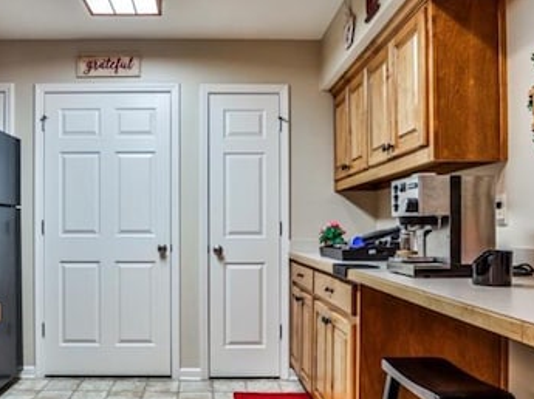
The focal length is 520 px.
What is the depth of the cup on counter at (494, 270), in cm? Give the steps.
Endpoints: (472, 267), (512, 267)
Real size ≈ 12.6 cm
Apparent size = 512 − 472 = 40 px
Depth = focal length × real size ÷ apparent size = 520 × 12.6 ÷ 40 = 163.8 cm
